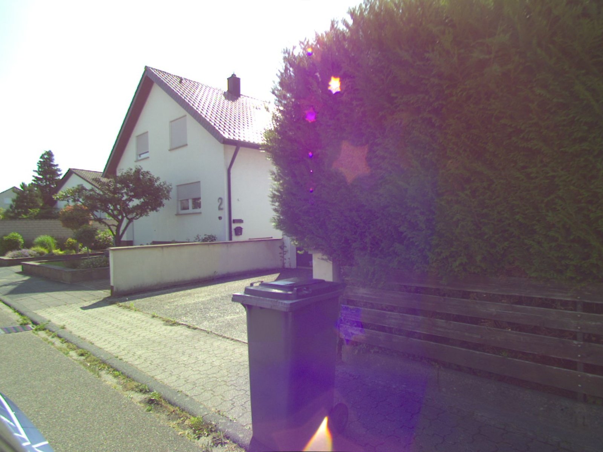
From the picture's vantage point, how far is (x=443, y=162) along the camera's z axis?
306 centimetres

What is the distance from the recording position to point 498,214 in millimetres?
2847

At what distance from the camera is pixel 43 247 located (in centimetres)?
1939

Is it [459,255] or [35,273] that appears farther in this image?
[35,273]

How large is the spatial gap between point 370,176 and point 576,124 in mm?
1537

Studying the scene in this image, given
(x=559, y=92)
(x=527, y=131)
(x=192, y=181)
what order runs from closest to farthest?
(x=559, y=92) < (x=527, y=131) < (x=192, y=181)

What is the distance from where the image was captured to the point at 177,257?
9.18 m

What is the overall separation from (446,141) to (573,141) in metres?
0.83

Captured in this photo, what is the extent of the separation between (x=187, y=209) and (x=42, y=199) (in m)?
36.8

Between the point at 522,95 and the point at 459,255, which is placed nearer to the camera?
the point at 522,95

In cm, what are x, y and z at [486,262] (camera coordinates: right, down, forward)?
(142, 27, 285)

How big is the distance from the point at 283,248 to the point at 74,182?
35045 millimetres

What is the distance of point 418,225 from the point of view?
10.6 ft

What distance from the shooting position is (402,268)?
3.37 meters

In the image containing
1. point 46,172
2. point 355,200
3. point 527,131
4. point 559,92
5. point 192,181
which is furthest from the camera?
point 46,172

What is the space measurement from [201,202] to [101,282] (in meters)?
5.20

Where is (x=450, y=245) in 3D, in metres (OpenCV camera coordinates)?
(1.22, 0.16, 3.06)

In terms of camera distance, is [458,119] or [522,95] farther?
[458,119]

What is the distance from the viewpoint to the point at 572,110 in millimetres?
2419

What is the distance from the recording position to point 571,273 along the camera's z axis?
8.30ft

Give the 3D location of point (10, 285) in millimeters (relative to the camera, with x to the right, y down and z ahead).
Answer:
(-8282, 1655, 10869)

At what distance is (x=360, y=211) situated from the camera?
3637 millimetres

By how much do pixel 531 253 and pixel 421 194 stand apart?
0.90 m
